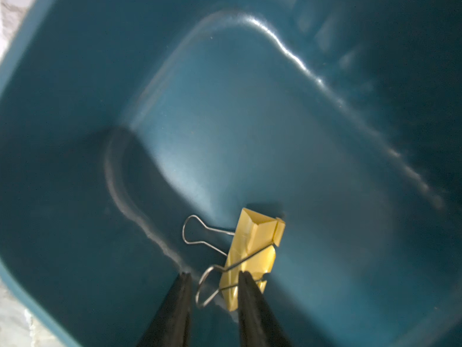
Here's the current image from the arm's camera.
In order to align with the yellow binder clip, should the arm translate left or right?
Answer: right
What advance is still needed to bring the fingertips level with the yellow binder clip?
Answer: ~2.4 centimeters
wrist camera vertical offset from the tool axis to the yellow binder clip
Answer: 0.8 centimeters up
